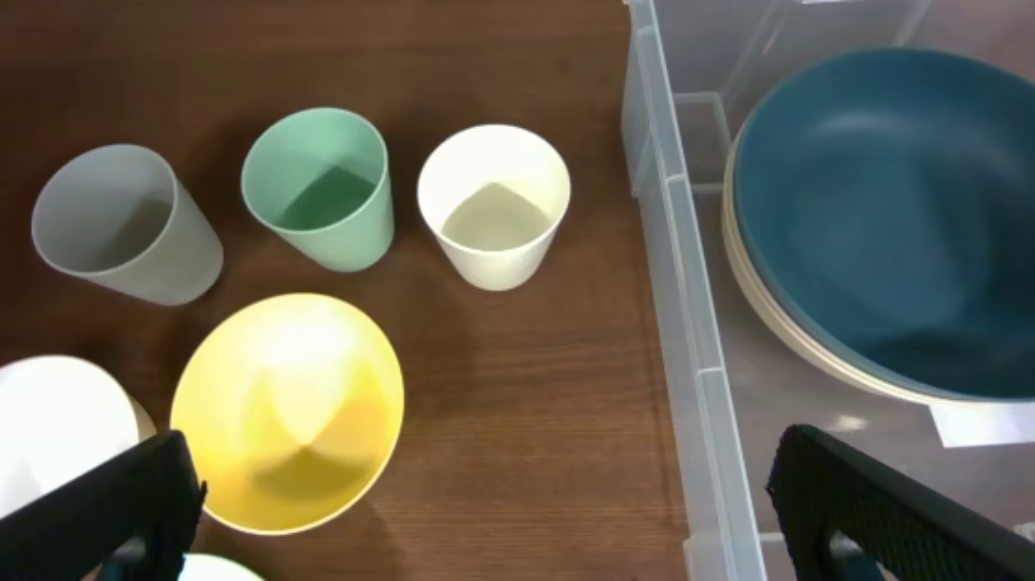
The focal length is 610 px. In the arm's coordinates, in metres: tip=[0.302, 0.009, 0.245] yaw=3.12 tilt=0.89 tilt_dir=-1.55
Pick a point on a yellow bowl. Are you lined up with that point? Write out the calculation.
Yellow bowl: at (289, 393)
Spot straight below the gripper: (509, 508)
Error right in the image: about -0.127 m
Error up in the image: about 0.059 m
Image right, in the arm's axes = (cos(yaw), sin(yaw)) = (cos(3.12), sin(3.12)) = (-1.000, 0.022)
Image up, in the arm's axes = (-sin(yaw), cos(yaw)) = (-0.022, -1.000)
Move = error right * image right + error up * image up = -0.127 * (-1.000, 0.022) + 0.059 * (-0.022, -1.000) = (0.126, -0.062) m
Target = tip + move = (0.302, 0.009) + (0.126, -0.062) = (0.428, -0.053) m
Distance to move = sqrt(0.126^2 + (-0.062)^2) = 0.140 m
Lined up (within 0.02 m)? 0.140 >= 0.02, so no
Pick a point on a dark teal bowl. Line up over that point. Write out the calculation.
Dark teal bowl: at (909, 164)
Spot straight below the gripper: (509, 508)
Error right in the image: about 0.240 m
Error up in the image: about 0.189 m
Image right, in the arm's axes = (cos(yaw), sin(yaw)) = (cos(3.12), sin(3.12)) = (-1.000, 0.022)
Image up, in the arm's axes = (-sin(yaw), cos(yaw)) = (-0.022, -1.000)
Move = error right * image right + error up * image up = 0.240 * (-1.000, 0.022) + 0.189 * (-0.022, -1.000) = (-0.244, -0.184) m
Target = tip + move = (0.302, 0.009) + (-0.244, -0.184) = (0.058, -0.175) m
Distance to move = sqrt((-0.244)^2 + (-0.184)^2) = 0.306 m
Lined up to begin with (within 0.02 m)? 0.306 >= 0.02, so no
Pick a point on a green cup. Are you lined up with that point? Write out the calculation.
Green cup: at (317, 162)
Spot straight below the gripper: (509, 508)
Error right in the image: about -0.115 m
Error up in the image: about 0.189 m
Image right, in the arm's axes = (cos(yaw), sin(yaw)) = (cos(3.12), sin(3.12)) = (-1.000, 0.022)
Image up, in the arm's axes = (-sin(yaw), cos(yaw)) = (-0.022, -1.000)
Move = error right * image right + error up * image up = -0.115 * (-1.000, 0.022) + 0.189 * (-0.022, -1.000) = (0.111, -0.192) m
Target = tip + move = (0.302, 0.009) + (0.111, -0.192) = (0.413, -0.183) m
Distance to move = sqrt(0.111^2 + (-0.192)^2) = 0.222 m
Lined up (within 0.02 m)? 0.222 >= 0.02, so no
